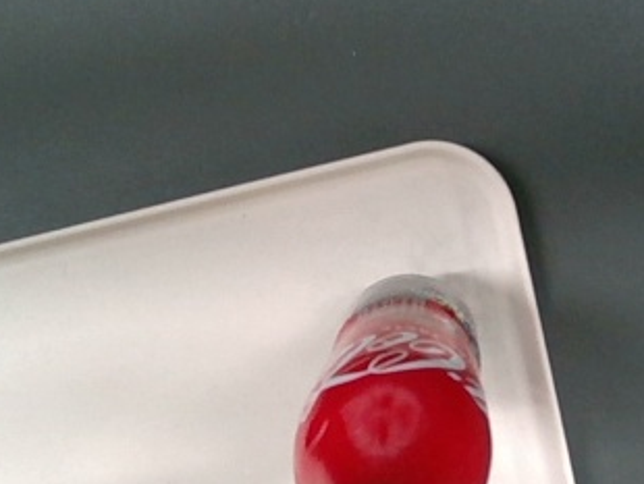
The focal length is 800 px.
the coke bottle near (x=391, y=431) z-depth: 17.4 cm.
point (x=572, y=183) z-depth: 31.6 cm.
point (x=343, y=283) z-depth: 33.5 cm.
